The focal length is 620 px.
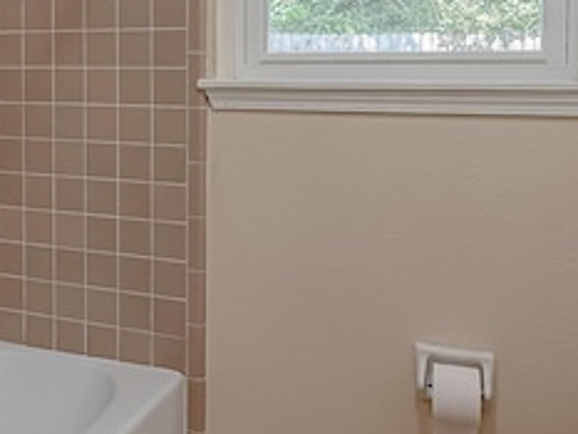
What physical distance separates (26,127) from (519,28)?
141 cm

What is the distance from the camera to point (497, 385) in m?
1.65

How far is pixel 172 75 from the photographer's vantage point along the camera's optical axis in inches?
65.2

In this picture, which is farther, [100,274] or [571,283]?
[100,274]

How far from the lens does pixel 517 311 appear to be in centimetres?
161

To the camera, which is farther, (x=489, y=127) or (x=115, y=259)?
(x=115, y=259)

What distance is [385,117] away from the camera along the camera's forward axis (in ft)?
5.14

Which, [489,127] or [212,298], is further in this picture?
[212,298]

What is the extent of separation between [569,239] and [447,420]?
1.62 ft

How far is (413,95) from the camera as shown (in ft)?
5.01

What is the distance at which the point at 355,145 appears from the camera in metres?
1.60

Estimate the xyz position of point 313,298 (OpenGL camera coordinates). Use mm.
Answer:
(49, -193, -1719)

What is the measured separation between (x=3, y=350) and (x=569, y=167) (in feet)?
5.40

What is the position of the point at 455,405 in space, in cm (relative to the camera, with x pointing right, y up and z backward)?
(36, -40, -157)

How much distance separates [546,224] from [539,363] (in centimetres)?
33

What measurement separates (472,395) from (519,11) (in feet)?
3.01

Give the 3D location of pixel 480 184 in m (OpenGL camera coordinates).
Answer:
(0.44, 0.10, -1.55)

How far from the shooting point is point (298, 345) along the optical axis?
176cm

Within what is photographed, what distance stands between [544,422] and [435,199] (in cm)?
56

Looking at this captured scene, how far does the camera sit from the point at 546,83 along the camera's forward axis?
146 centimetres

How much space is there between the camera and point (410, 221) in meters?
1.61
